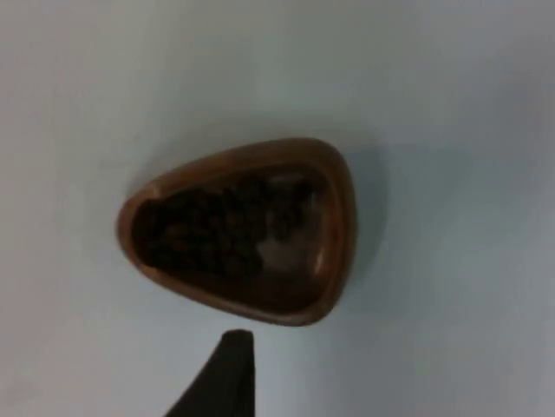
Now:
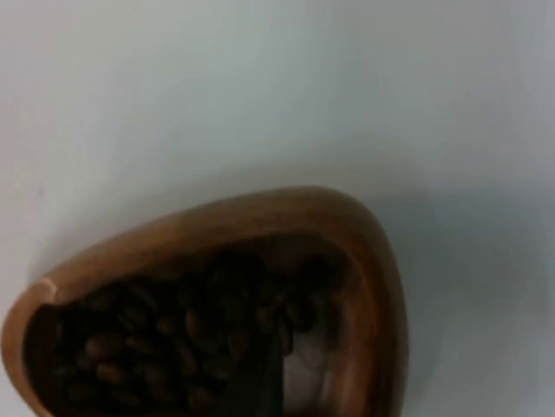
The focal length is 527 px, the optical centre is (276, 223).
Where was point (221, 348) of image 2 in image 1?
[247, 236]
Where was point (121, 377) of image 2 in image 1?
[187, 250]
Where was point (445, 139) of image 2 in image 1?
[388, 111]
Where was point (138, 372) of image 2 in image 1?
[196, 248]
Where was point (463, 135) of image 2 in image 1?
[399, 108]
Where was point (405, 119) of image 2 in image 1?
[364, 97]
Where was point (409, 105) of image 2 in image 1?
[367, 89]
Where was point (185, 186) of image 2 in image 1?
[226, 135]
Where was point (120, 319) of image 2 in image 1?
[186, 215]
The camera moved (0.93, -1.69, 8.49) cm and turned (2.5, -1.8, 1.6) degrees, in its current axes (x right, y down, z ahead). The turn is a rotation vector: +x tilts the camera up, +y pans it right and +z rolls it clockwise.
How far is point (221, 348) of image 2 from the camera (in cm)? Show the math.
Same point in image 1: (247, 236)
Lens distortion: small
With the camera's turn undone = (247, 236) rotated by (-2.5, 1.8, -1.6) degrees = (264, 260)
Disparity in y = 260 - 348 = -88 px
Pixels from centre = 260 - 223 = 37 px
Depth = (focal length * move down - pixels from centre * move ahead) / disparity = (527 * (-1.69) - 37 * 8.49) / (-88) = (-890.63 - 314.13) / (-88) = -1204.76 / (-88) = 13.7 cm
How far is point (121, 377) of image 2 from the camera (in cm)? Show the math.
Same point in image 1: (187, 250)
Lens distortion: small
With the camera's turn undone = (187, 250) rotated by (-2.5, 1.8, -1.6) degrees = (205, 275)
Disparity in y = 275 - 377 = -102 px
Pixels from centre = 275 - 223 = 52 px
Depth = (focal length * move down - pixels from centre * move ahead) / disparity = (527 * (-1.69) - 52 * 8.49) / (-102) = (-890.63 - 441.48) / (-102) = -1332.11 / (-102) = 13.1 cm
